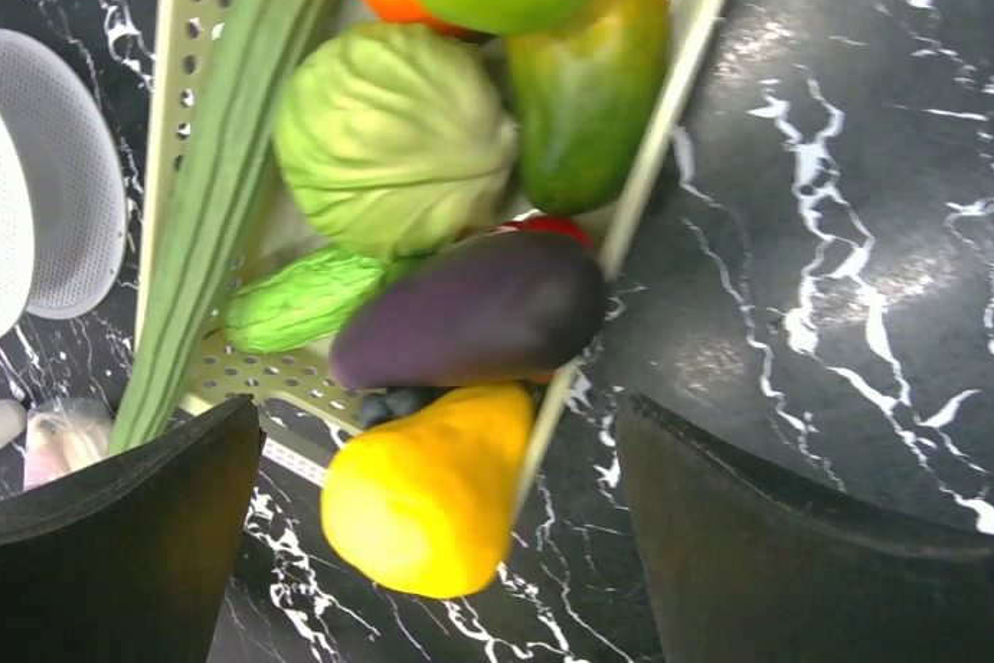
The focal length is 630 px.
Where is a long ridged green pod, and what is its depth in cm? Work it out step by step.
Position in the image: (280, 15)
Endpoints: (173, 194), (256, 223)
Apparent span = sqrt((256 - 173)^2 + (223 - 194)^2) = 88 px
Actual span ≈ 3.8 cm
Distance from the camera = focal length * actual span / apparent span = 630 * 3.8 / 88 = 27.2 cm
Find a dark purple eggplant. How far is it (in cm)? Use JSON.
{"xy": [487, 316], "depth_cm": 19.8}
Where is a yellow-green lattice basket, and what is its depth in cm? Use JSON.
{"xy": [288, 375], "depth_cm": 34.9}
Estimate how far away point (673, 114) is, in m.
0.19
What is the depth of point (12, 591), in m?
0.06
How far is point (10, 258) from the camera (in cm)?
36.8
